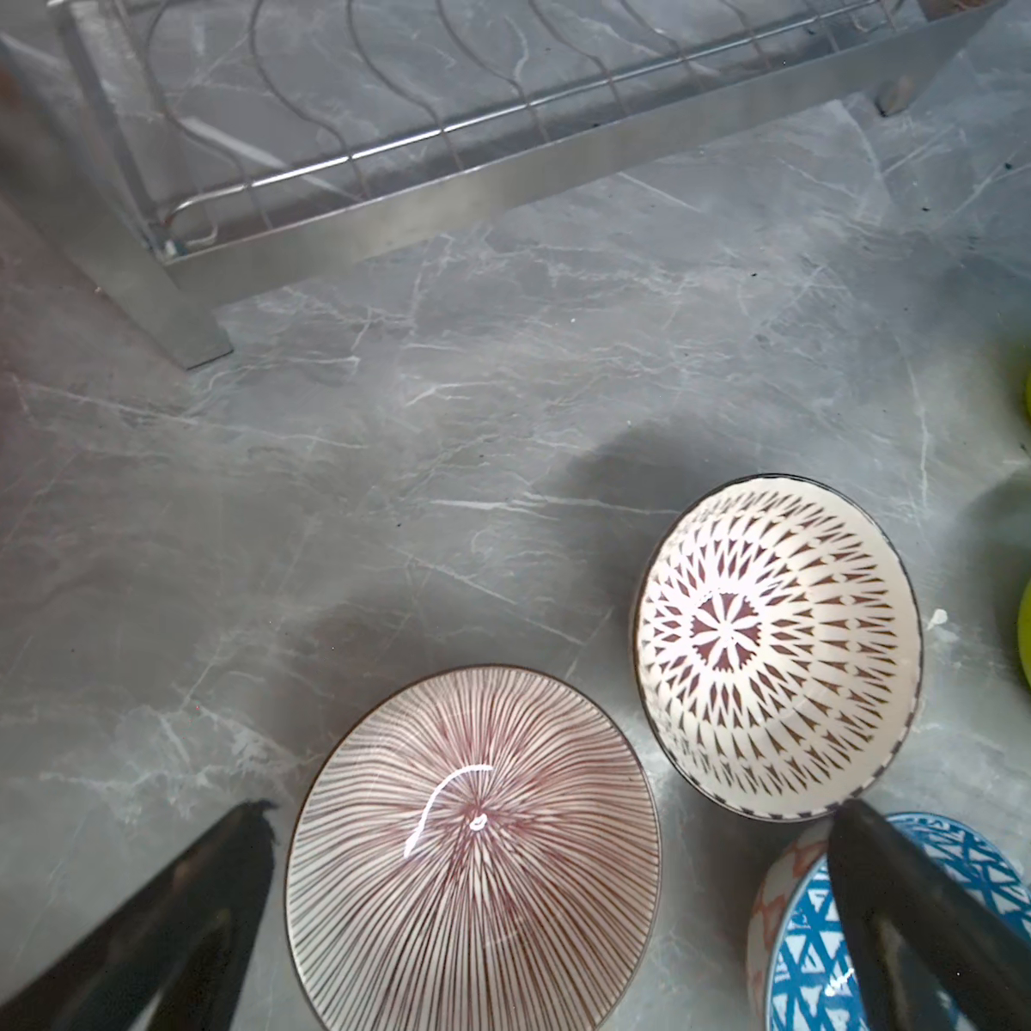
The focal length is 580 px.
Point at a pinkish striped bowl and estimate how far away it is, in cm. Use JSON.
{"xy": [471, 857], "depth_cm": 21.4}
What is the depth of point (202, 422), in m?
0.232
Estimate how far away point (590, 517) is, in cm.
25.6
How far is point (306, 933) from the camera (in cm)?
16.5
